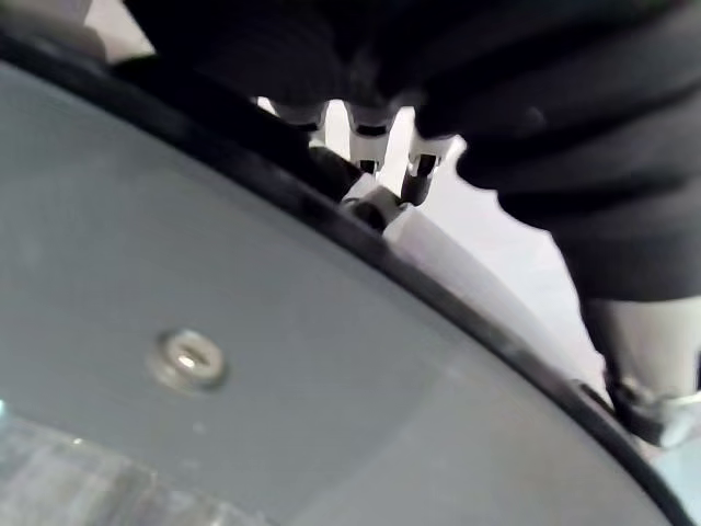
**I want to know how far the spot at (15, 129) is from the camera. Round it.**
~4 cm

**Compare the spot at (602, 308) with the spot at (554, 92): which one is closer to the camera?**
the spot at (554, 92)

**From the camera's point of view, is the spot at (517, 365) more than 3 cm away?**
yes

